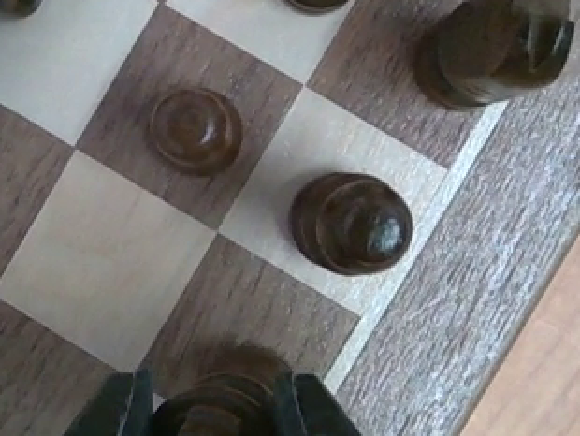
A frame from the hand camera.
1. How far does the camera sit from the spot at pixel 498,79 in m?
0.104 m.
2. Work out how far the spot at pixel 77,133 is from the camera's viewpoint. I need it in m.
0.129 m.
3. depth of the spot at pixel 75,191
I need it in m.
0.129 m.
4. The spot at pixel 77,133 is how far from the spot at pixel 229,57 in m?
0.031 m.
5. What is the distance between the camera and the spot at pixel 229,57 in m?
0.130 m.
